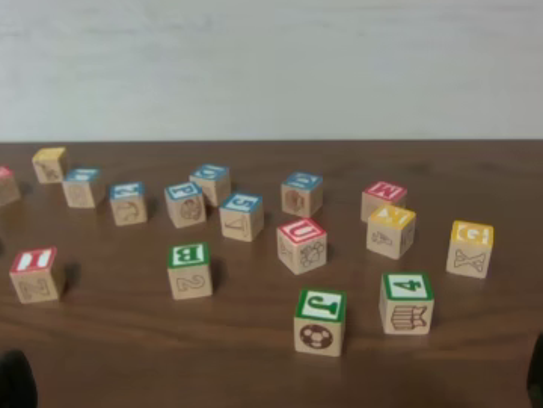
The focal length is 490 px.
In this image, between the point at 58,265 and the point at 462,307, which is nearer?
the point at 462,307

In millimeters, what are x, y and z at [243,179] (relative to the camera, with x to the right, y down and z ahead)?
(-31, -27, 541)

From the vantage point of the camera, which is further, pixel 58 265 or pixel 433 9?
pixel 433 9

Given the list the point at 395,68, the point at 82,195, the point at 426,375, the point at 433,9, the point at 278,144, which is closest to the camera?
the point at 426,375

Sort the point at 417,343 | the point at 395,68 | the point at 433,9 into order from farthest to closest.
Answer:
the point at 395,68
the point at 433,9
the point at 417,343

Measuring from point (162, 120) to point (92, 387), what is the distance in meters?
0.400

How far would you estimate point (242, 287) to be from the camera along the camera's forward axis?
15.03 inches

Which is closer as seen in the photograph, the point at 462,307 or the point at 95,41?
the point at 462,307

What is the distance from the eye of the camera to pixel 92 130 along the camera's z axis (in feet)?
2.141

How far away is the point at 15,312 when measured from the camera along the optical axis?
36.8 centimetres

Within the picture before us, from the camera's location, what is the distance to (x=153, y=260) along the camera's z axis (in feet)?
1.369

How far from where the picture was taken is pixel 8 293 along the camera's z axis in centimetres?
38.8

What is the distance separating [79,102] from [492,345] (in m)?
0.552

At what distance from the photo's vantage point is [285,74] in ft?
1.930

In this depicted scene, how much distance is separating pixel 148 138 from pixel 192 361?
1.301 feet

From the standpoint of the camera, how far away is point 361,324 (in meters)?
0.341

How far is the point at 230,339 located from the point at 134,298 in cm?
9.0

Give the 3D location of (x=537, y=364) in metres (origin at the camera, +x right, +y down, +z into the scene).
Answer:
(0.051, 0.031, 0.093)

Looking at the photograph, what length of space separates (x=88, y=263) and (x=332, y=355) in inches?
8.89

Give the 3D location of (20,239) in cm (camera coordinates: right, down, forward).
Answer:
(-23.5, 3.3, 45.6)

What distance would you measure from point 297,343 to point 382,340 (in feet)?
0.188

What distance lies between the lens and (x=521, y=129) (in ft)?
1.943

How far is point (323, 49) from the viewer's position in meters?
0.569
